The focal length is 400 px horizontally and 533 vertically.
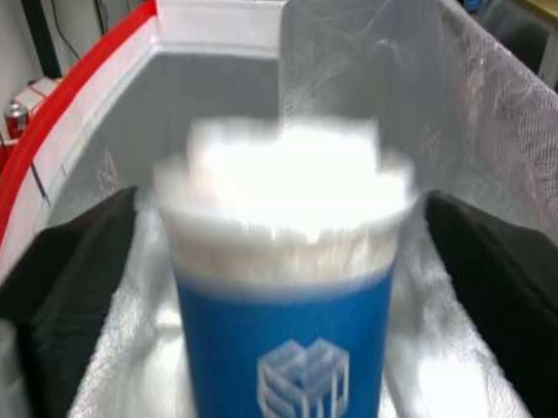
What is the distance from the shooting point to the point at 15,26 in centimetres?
107.6

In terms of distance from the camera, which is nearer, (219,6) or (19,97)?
(219,6)

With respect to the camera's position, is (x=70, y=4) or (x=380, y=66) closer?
(x=380, y=66)

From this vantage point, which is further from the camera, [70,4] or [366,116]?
[70,4]

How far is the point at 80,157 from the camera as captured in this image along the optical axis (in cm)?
20.9

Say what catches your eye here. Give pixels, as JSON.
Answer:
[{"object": "blurred white-lidded blue paper cup", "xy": [286, 336]}]

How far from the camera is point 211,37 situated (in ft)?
0.924

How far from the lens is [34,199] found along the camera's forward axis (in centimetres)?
17.7

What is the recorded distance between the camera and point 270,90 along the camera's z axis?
298mm

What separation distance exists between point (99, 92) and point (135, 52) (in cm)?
4.3

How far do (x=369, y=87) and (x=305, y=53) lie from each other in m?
0.052

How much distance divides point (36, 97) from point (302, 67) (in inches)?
41.89

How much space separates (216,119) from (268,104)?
4.2 centimetres

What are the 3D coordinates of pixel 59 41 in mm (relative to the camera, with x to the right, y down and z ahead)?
(-729, -420, 1248)

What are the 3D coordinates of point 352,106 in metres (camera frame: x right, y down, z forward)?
(0.055, -0.059, 0.304)

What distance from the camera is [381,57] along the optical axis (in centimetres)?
28.9

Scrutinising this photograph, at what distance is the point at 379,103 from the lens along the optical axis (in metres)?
0.301

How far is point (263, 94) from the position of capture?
0.300 meters
